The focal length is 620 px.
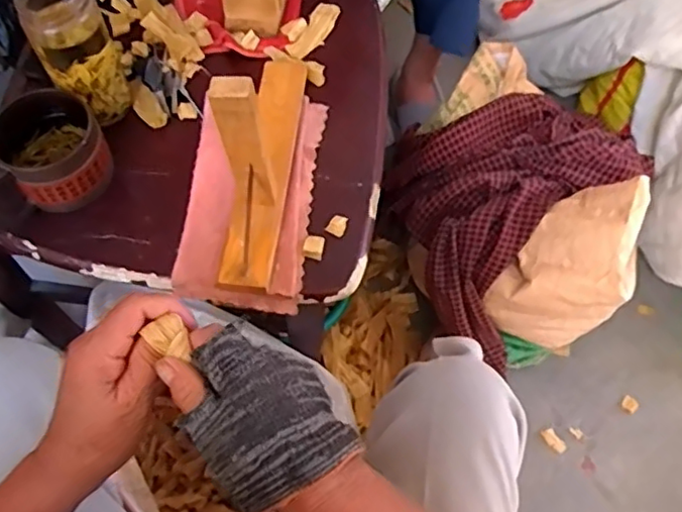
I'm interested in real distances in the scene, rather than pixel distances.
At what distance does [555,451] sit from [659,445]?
16.0cm

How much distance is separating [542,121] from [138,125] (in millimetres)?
587

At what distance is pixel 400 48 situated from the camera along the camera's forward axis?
52.63 inches

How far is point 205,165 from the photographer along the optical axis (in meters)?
0.629

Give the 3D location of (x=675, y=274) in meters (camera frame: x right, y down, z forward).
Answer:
(0.518, 0.028, 0.992)

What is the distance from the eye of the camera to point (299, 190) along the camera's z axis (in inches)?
24.44

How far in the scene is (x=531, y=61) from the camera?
1.233 metres

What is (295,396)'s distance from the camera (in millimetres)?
353

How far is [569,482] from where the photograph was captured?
0.946m

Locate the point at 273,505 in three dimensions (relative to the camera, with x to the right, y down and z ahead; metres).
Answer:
(-0.037, 0.135, 0.335)

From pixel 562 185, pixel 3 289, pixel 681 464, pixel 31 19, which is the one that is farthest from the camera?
pixel 681 464

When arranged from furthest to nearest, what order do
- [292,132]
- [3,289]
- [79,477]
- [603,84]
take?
[603,84] → [3,289] → [292,132] → [79,477]

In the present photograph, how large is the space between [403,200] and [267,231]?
1.365 feet

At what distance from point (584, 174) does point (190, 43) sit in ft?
1.780

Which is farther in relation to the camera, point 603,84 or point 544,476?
point 603,84

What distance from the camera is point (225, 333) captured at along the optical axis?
1.179 ft

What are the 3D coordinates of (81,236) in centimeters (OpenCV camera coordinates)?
(-26.7, -2.0, 62.4)

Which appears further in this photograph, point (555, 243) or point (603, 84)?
point (603, 84)

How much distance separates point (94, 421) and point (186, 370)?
0.193 feet

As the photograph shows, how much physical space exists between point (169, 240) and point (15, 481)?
0.909 ft

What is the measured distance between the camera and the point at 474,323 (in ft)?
2.913

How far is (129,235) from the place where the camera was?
0.600 metres

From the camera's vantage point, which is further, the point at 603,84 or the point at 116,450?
the point at 603,84
